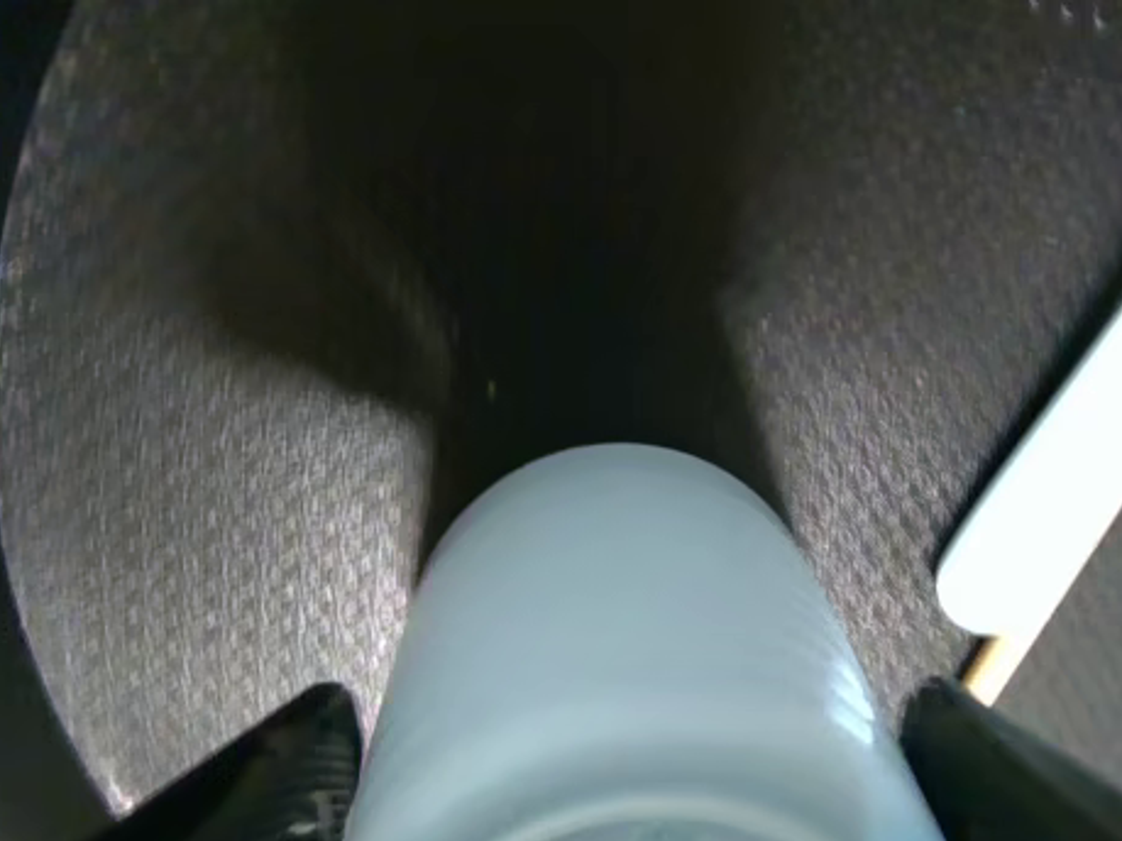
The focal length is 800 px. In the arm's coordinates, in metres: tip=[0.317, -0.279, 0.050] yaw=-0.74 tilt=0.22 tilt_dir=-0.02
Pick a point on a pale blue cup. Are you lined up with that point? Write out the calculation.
Pale blue cup: pixel (631, 732)
Going straight down, the gripper lands at: (580, 535)
Error right in the picture ≈ -0.003 m
Error up in the picture ≈ 0.019 m (as if seen from straight overhead; perspective puts the point's pixel below the landing spot)
Picture right, in the arm's axes = (cos(yaw), sin(yaw)) = (cos(-0.74), sin(-0.74)) = (0.738, -0.674)
Picture up, in the arm's axes = (-sin(yaw), cos(yaw)) = (0.674, 0.738)
Move = error right × picture right + error up × picture up = -0.003 × (0.738, -0.674) + 0.019 × (0.674, 0.738) = (0.011, 0.016) m
Goal = tip + move = (0.317, -0.279) + (0.011, 0.016) = (0.328, -0.263) m
Distance to move = √(0.011² + 0.016²) = 0.019 m
Lined up (within 0.02 m)? 0.019 < 0.02, so yes
